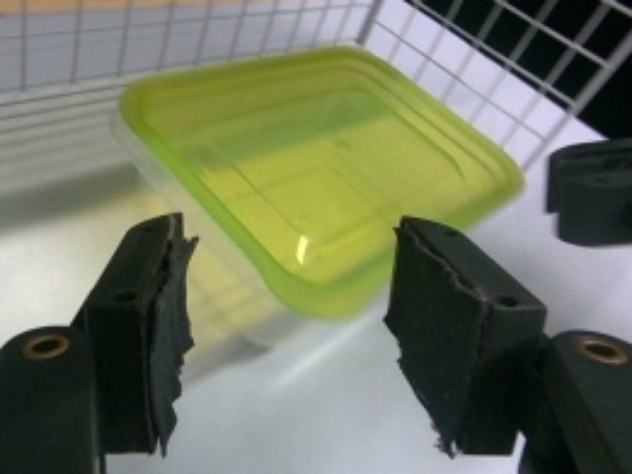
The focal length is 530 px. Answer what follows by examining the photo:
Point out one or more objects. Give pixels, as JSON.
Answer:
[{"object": "lid", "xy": [323, 170]}]

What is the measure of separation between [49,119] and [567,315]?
10.89 inches

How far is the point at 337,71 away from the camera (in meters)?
0.249

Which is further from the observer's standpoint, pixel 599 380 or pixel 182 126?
pixel 182 126

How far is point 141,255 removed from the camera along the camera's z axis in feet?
0.278

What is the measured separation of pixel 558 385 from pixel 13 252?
0.169 metres

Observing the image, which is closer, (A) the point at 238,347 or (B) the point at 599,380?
(B) the point at 599,380

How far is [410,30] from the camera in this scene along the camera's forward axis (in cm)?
47.9

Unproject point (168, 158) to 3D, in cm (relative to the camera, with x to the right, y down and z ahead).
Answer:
(-4.6, -2.4, 15.8)

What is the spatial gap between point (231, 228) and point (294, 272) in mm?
22

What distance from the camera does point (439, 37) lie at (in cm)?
49.4

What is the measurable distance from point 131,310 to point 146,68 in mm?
246

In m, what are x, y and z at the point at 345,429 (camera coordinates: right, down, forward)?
(0.010, 0.071, 0.195)

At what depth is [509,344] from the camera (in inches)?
3.00

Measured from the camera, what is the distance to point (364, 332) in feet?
0.759

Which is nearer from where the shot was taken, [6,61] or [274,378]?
[274,378]

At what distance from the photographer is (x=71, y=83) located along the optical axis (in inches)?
9.70

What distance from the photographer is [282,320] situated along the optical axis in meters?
0.217
